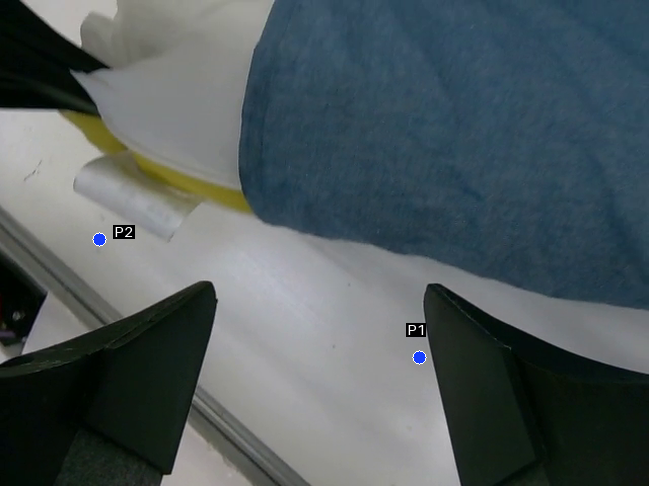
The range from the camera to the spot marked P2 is 46.9 cm.
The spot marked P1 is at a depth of 35.7 cm.
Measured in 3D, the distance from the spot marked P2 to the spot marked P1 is 38.7 cm.
